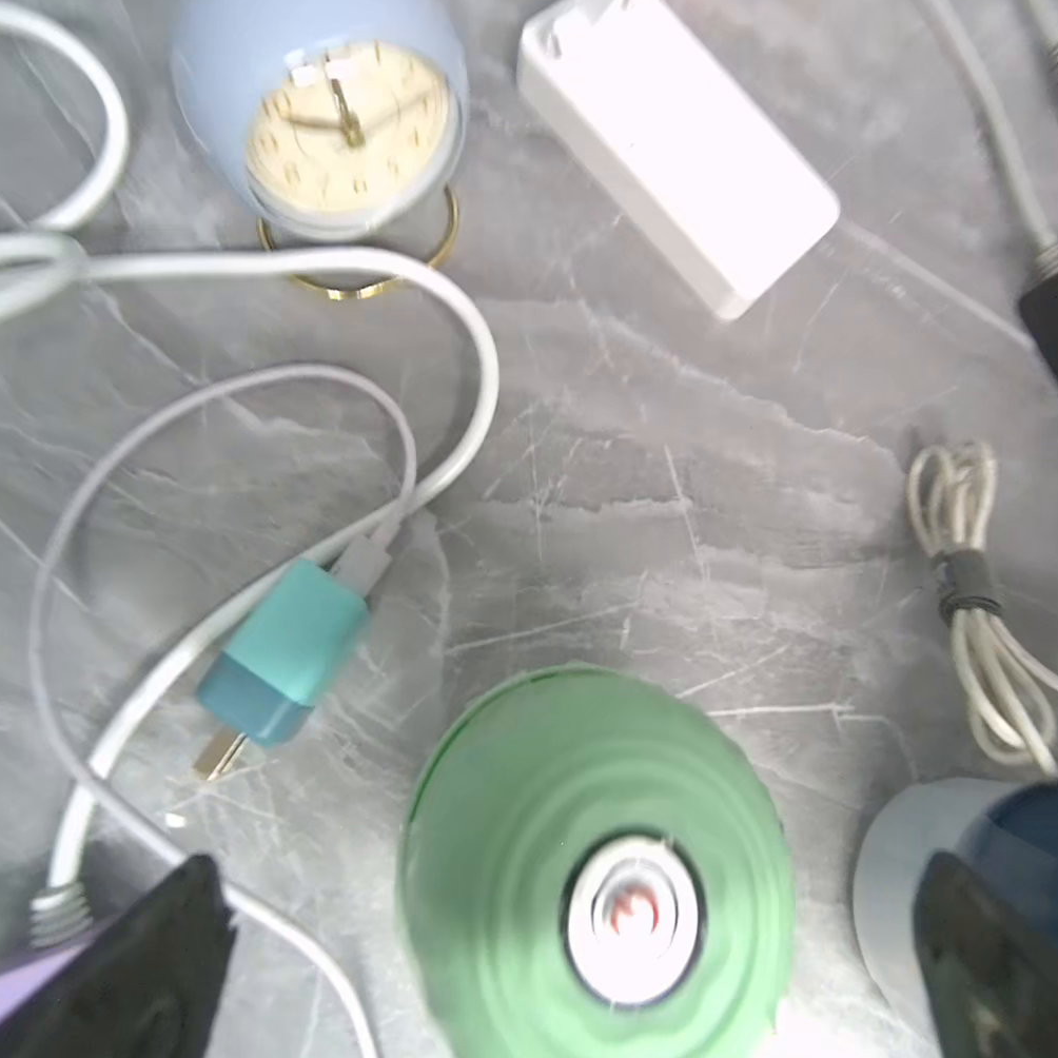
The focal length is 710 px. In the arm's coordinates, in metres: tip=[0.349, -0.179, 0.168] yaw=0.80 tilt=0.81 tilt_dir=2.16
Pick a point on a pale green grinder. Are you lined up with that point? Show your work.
Pale green grinder: at (596, 903)
Going straight down, the gripper lands at: (539, 847)
Gap right in the image ≈ 0.010 m
Gap up in the image ≈ -0.009 m
Image right, in the arm's axes = (cos(yaw), sin(yaw)) = (cos(0.80), sin(0.80)) = (0.697, 0.717)
Image up, in the arm's axes = (-sin(yaw), cos(yaw)) = (-0.717, 0.697)
Move = gap right * image right + gap up * image up = 0.010 * (0.697, 0.717) + (-0.009) * (-0.717, 0.697) = (0.013, 0.001) m
New position = tip + move = (0.349, -0.179) + (0.013, 0.001) = (0.362, -0.178) m
Length of the move = sqrt(0.013^2 + 0.001^2) = 0.013 m
Lined up (within 0.02 m)? 0.013 < 0.02, so yes
